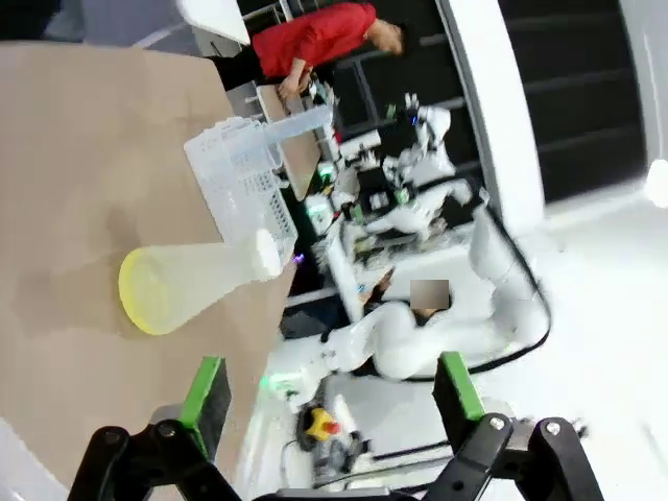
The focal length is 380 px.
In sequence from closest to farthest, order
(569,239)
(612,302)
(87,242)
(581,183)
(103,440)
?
(103,440) → (87,242) → (612,302) → (569,239) → (581,183)

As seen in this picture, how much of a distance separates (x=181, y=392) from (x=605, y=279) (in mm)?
4113

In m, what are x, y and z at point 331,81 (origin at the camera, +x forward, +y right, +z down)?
(3.840, -0.008, -1.922)

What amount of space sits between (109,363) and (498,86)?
4.589 metres

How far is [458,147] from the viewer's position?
4.519 meters

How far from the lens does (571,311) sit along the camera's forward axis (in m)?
3.097

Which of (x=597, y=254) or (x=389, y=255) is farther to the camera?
(x=389, y=255)

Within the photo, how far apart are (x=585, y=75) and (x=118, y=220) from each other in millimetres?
5275

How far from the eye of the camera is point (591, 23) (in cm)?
329.6

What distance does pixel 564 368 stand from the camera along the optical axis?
8.666 feet

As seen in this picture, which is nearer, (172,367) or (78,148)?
(78,148)

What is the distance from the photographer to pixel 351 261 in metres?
2.481

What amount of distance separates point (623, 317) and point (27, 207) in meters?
3.878

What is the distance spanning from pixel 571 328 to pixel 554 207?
88.43 inches

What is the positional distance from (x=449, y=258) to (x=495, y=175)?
121.6 cm

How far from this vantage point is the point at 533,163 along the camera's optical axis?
13.752 feet

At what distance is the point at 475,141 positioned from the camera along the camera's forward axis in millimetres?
4443

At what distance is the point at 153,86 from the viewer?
52.5cm

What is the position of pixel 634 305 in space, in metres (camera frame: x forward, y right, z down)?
(2.743, 2.862, 0.455)

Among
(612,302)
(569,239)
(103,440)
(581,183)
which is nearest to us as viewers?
(103,440)

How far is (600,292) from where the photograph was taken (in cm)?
309.4

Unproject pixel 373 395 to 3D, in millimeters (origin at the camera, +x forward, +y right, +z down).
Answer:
(3271, 373, 1253)
